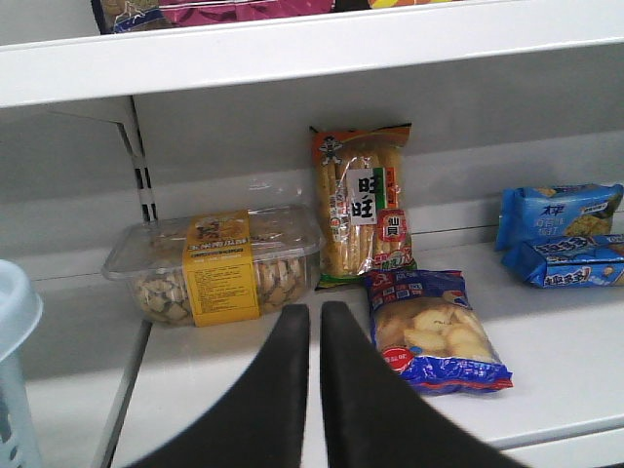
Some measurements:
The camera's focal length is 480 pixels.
From this photo, how wide is the yellow label at pixel <217, 260>? Give it in m. Number only. -> 0.072
Estimate how far the snack bag at pixel <427, 333> lies from the yellow label at pixel <217, 260> in the physical scene. Give it in m. Number only. -> 0.223
